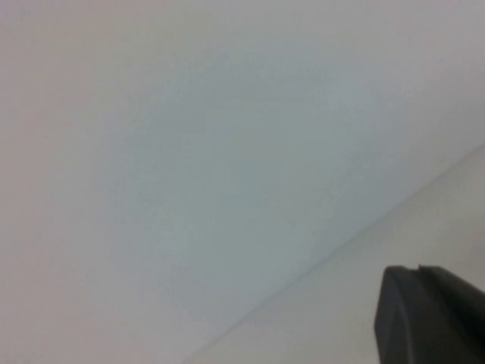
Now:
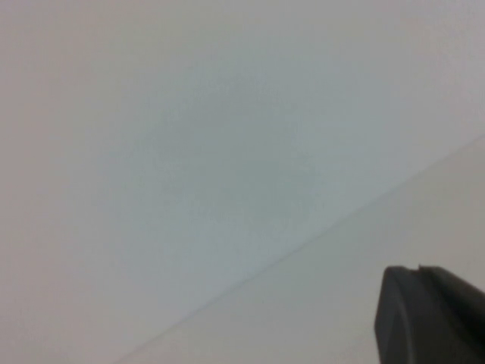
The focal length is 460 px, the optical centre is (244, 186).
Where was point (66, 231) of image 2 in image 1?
[73, 267]
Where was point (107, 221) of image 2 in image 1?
[117, 251]
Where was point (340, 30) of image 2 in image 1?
[360, 19]
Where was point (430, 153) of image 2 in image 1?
[464, 144]
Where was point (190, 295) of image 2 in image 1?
[213, 319]
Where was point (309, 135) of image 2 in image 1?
[331, 137]
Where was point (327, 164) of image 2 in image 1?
[353, 166]
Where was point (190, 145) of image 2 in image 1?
[201, 162]
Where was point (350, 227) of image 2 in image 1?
[381, 231]
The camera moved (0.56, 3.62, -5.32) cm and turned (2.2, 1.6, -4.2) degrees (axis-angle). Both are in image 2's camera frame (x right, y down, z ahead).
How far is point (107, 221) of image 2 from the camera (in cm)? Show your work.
Match in image 1: (117, 251)
Lens distortion: small
Without the rotation = (117, 251) rotated by (-2.2, -1.6, 4.2) degrees = (97, 260)
Disparity in y = 260 − 221 = 39 px
Pixels from centre = 260 − 186 = 74 px
Depth = (focal length × move down − pixels from centre × move ahead) / disparity = (460 × 3.62 − 74 × (-5.32)) / 39 = (1665.2 − (-393.68)) / 39 = 2058.88 / 39 = 52.8 cm
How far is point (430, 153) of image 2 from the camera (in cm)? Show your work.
Match in image 1: (464, 144)
Lens distortion: small
Without the rotation = (464, 144) rotated by (-2.2, -1.6, 4.2) degrees = (450, 178)
Disparity in y = 178 − 153 = 25 px
Pixels from centre = 178 − 186 = -8 px
Depth = (focal length × move down − pixels from centre × move ahead) / disparity = (460 × 3.62 − (-8) × (-5.32)) / 25 = (1665.2 − 42.56) / 25 = 1622.64 / 25 = 64.9 cm
